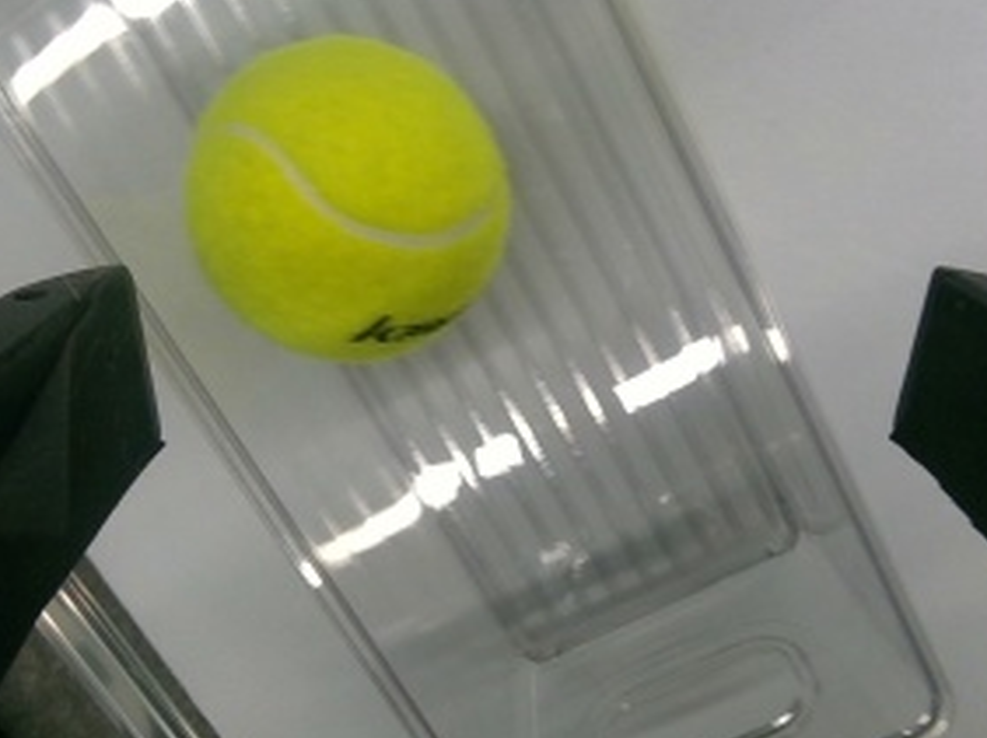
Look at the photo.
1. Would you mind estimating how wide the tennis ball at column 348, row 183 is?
around 66 millimeters
